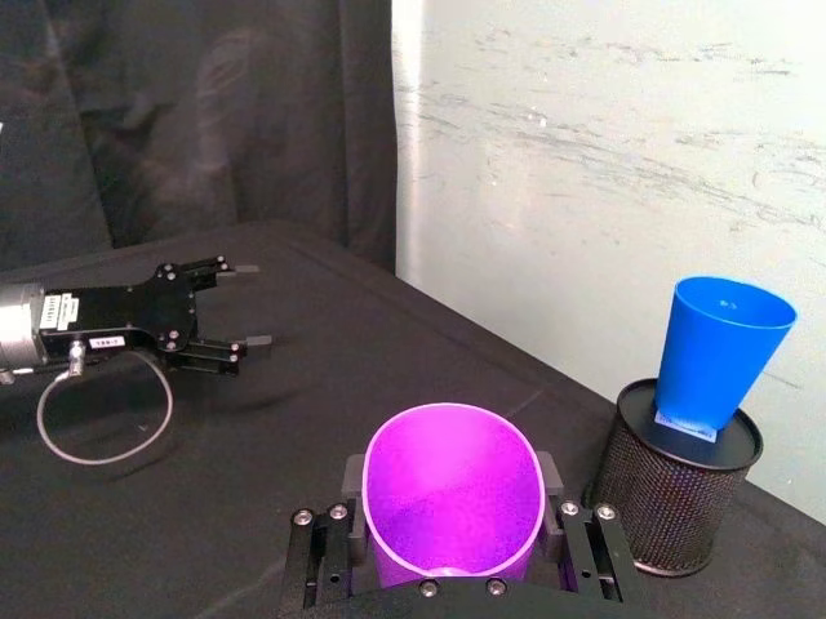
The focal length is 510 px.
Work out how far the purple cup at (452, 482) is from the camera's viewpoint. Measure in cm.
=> Approximately 17.0 cm.
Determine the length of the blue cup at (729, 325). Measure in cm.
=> Somewhere around 9.3 cm.
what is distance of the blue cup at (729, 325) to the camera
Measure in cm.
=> Estimated at 27.0 cm.
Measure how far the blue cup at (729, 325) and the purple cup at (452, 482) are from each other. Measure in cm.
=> Straight line: 19.2 cm.
